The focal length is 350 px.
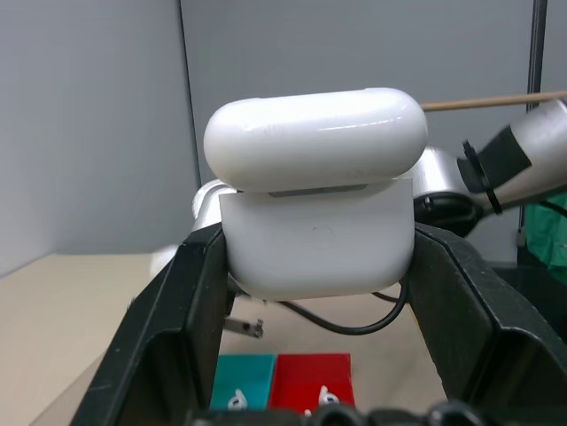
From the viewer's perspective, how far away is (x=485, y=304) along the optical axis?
62 millimetres

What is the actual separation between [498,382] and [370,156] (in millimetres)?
50

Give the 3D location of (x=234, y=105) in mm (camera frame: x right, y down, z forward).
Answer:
(-11, -25, 79)

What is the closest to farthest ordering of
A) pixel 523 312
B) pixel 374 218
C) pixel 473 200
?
pixel 523 312
pixel 374 218
pixel 473 200

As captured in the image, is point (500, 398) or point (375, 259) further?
point (375, 259)

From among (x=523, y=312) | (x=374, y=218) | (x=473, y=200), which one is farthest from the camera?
(x=473, y=200)

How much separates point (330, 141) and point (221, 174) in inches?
1.01

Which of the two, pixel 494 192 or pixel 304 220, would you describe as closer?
pixel 304 220

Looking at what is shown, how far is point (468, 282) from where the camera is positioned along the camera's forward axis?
0.221ft

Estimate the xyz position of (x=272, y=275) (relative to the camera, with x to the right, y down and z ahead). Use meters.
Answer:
(-0.003, 0.016, 0.090)

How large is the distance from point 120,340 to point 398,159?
0.066 meters

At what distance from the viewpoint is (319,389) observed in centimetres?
31.7

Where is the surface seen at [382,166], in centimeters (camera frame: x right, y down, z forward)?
(2.2, -1.1, 7.8)

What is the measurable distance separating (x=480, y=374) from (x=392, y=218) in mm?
38

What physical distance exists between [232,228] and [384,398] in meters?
0.269

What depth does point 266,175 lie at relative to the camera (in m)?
0.079

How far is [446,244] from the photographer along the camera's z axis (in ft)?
0.261

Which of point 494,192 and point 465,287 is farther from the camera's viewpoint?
point 494,192

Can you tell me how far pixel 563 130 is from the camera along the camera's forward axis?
251 mm

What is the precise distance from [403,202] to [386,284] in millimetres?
21

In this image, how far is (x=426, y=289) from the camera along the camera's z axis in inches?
3.37

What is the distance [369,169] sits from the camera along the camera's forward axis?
0.078m

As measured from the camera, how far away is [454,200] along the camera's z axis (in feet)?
0.889
